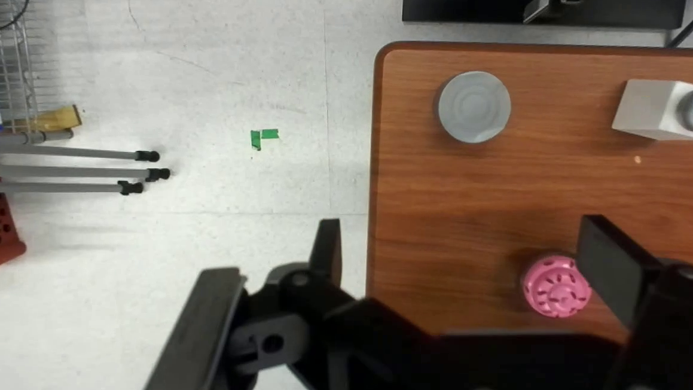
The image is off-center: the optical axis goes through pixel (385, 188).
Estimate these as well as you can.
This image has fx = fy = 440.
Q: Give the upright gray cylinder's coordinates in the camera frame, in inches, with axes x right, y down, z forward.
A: (2.2, -1.9, 10.5)
